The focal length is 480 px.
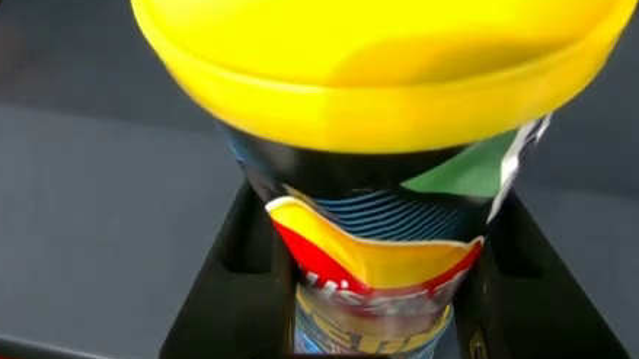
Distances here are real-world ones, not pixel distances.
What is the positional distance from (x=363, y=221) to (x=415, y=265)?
0.050 ft

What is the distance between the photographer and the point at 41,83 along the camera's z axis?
1.053 feet

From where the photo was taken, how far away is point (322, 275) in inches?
3.16

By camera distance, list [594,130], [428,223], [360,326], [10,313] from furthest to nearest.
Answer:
[594,130] > [10,313] > [360,326] > [428,223]

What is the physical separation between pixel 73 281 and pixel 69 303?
11 millimetres

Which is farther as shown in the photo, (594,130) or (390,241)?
(594,130)

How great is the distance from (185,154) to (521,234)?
0.23 meters

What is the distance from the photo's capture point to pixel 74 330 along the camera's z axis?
0.24m

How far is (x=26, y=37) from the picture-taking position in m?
0.34

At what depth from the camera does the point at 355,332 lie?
0.10 meters

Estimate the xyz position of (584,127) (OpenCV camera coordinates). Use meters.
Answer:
(0.161, -0.032, 0.286)

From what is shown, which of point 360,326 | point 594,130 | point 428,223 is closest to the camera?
point 428,223

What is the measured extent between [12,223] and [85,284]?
0.201 ft

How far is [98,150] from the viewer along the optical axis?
0.956ft

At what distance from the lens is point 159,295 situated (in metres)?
0.24

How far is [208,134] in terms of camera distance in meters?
0.29

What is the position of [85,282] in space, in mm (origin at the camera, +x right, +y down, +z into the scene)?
(-119, 52, 251)

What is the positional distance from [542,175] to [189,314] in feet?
0.81

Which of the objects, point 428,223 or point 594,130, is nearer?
point 428,223

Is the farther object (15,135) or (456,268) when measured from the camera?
(15,135)

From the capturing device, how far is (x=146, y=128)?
0.30 metres

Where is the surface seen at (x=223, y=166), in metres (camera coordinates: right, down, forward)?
(-0.055, -0.008, 0.282)

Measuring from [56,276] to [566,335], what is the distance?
251 mm
